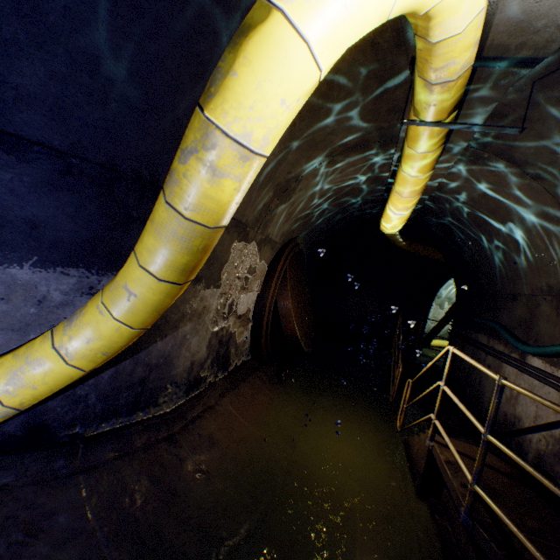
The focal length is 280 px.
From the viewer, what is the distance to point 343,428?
543 centimetres

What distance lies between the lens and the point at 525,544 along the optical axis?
194 cm

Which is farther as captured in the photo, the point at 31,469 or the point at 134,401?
the point at 134,401

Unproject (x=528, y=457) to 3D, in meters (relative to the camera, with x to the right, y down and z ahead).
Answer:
(3.47, 2.48, 3.92)

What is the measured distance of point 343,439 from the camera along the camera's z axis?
5.03m

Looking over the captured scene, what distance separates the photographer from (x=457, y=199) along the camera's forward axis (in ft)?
17.0

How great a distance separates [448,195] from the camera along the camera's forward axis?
206 inches

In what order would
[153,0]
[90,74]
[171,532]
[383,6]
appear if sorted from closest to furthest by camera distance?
[383,6] → [153,0] → [90,74] → [171,532]

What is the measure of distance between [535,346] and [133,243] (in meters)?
5.47

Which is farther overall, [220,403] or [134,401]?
[220,403]

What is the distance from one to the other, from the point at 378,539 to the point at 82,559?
2.92m

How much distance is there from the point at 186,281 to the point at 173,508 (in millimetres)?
2423

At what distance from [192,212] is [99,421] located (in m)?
2.55

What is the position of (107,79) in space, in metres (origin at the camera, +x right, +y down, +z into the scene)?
(-1.28, -1.49, 2.08)

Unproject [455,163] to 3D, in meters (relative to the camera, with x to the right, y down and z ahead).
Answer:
(2.60, -1.73, 4.15)

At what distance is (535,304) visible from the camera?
4402 mm

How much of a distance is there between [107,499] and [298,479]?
7.63 feet

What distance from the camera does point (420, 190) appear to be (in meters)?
3.87

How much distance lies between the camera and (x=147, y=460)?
2.98 metres

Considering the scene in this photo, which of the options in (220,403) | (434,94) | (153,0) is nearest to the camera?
(153,0)

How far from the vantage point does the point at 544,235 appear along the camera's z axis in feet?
12.7

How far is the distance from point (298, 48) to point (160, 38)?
1.48m

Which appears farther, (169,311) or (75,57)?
(169,311)
